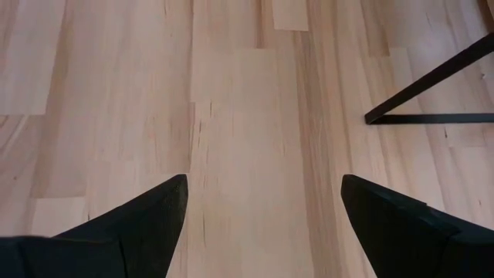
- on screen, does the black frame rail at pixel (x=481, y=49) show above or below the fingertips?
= above
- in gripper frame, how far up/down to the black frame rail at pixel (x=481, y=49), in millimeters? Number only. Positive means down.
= -55
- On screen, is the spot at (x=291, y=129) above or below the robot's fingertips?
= above
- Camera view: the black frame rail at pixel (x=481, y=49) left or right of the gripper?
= right
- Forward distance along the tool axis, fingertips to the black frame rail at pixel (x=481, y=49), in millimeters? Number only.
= 61
